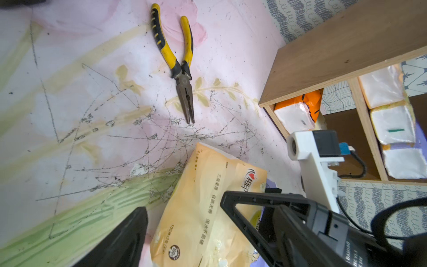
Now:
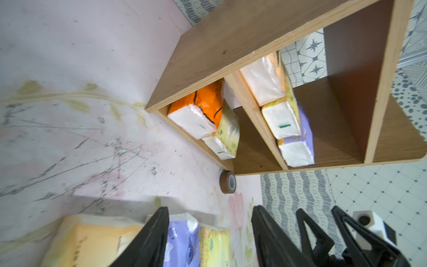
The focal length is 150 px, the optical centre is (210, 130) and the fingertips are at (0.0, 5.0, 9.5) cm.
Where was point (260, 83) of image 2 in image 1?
[378, 87]
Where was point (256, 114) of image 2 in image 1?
[366, 114]
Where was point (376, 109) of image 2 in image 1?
out of view
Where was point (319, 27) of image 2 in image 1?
out of view
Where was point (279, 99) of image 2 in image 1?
[395, 103]
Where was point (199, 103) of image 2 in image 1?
[307, 102]
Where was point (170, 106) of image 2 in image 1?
[277, 104]
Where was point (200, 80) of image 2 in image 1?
[322, 82]
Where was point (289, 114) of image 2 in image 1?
[405, 118]
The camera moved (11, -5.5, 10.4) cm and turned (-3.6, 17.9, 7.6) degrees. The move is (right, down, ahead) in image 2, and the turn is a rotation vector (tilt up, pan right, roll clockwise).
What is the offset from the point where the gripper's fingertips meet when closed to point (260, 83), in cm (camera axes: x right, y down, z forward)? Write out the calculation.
Same point in image 1: (378, 87)
Lens distortion: small
Corrected for the turn = (378, 87) rotated by (3.6, -17.9, -7.6) degrees = (294, 73)
Disparity in x = 294 − 260 = 34 px
Pixels from centre = 294 − 210 = 84 px
Depth = (focal length × move right − pixels from centre × move ahead) ÷ disparity = (150 × 11 − 84 × 10.4) ÷ 34 = (1650 − 873.6) ÷ 34 = 776.4 ÷ 34 = 22.8 cm
Right of the camera ≈ 7.5 cm
Down from the camera ≈ -6.6 cm
Offset = (right, down, depth) − fingertips = (7.5, -6.6, 22.8) − (0.0, 5.0, 9.5) = (7.5, -11.6, 13.3) cm
Would closing now pinch that exact spot? no
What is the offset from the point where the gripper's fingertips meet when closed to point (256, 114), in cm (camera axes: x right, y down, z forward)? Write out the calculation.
Same point in image 1: (366, 114)
Lens distortion: small
Corrected for the turn = (366, 114) rotated by (3.6, -17.9, -7.6) degrees = (289, 95)
Disparity in x = 289 − 256 = 33 px
Pixels from centre = 289 − 210 = 79 px
Depth = (focal length × move right − pixels from centre × move ahead) ÷ disparity = (150 × 11 − 79 × 10.4) ÷ 33 = (1650 − 821.6) ÷ 33 = 828.4 ÷ 33 = 25.1 cm
Right of the camera ≈ 7.6 cm
Down from the camera ≈ -2.5 cm
Offset = (right, down, depth) − fingertips = (7.6, -2.5, 25.1) − (0.0, 5.0, 9.5) = (7.6, -7.5, 15.6) cm
Would closing now pinch that exact spot? no
